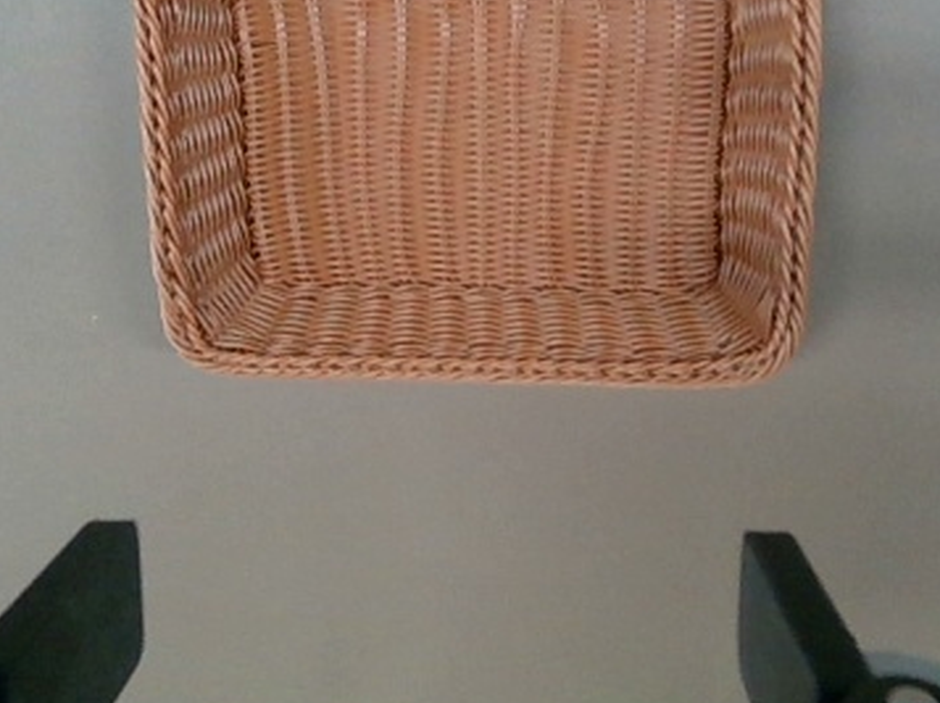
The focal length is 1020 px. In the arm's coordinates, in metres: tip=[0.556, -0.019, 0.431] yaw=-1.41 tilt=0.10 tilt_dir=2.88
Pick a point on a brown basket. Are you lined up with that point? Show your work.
Brown basket: at (788, 164)
Where the gripper would land: (519, 174)
Offset right in the picture ≈ 0.140 m
Offset up in the picture ≈ 0.013 m
Picture right, in the arm's axes = (cos(yaw), sin(yaw)) = (cos(-1.41), sin(-1.41)) = (0.160, -0.987)
Picture up, in the arm's axes = (-sin(yaw), cos(yaw)) = (0.987, 0.160)
Move = offset right × picture right + offset up × picture up = 0.140 × (0.160, -0.987) + 0.013 × (0.987, 0.160) = (0.035, -0.136) m
New position = tip + move = (0.556, -0.019) + (0.035, -0.136) = (0.591, -0.155) m
Length of the move = √(0.035² + (-0.136)²) = 0.140 m
Lined up (within 0.02 m)? 0.140 ≥ 0.02, so no
